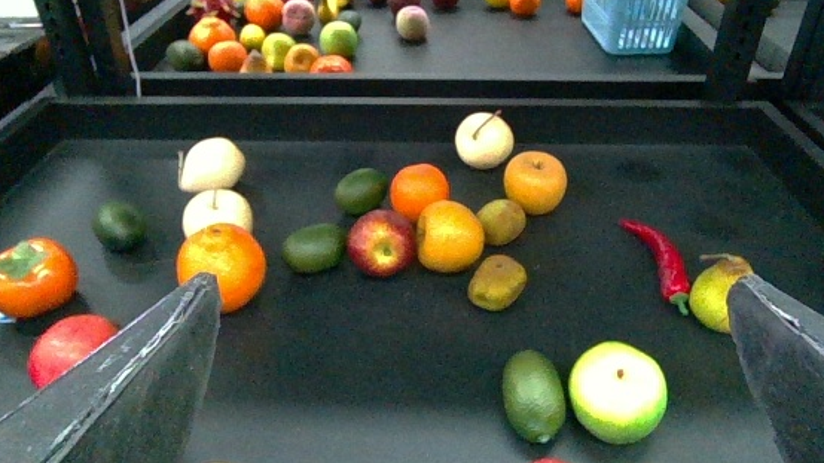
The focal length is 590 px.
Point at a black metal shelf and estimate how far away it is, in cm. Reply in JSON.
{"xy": [393, 396], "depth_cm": 57.5}
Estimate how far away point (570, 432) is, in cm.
54.0
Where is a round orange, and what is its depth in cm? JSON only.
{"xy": [418, 189], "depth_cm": 78.1}
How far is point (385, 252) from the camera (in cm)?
69.3
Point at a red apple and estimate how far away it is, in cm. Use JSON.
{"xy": [380, 240], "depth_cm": 69.4}
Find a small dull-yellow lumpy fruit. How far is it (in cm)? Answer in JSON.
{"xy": [496, 282], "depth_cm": 66.0}
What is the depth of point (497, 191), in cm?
88.2
